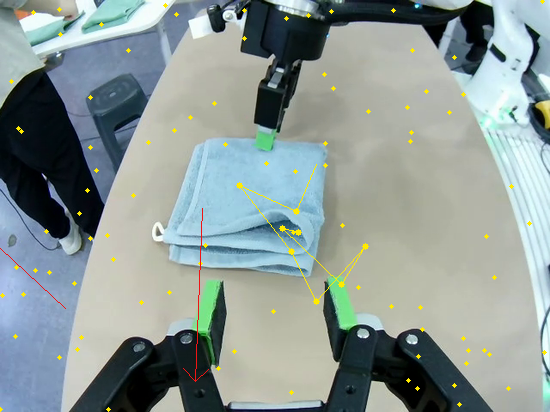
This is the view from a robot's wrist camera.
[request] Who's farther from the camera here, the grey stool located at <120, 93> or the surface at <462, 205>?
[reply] grey stool located at <120, 93>
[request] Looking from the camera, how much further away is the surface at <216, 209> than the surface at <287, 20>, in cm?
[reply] 11.6
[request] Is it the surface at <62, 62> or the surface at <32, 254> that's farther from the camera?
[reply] surface at <62, 62>
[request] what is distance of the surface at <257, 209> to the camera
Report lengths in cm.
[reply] 38.0
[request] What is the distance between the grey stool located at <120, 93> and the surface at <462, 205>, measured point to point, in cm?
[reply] 140.7
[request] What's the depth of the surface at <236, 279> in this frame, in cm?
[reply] 34.0
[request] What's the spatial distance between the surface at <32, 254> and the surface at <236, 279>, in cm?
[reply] 159.3
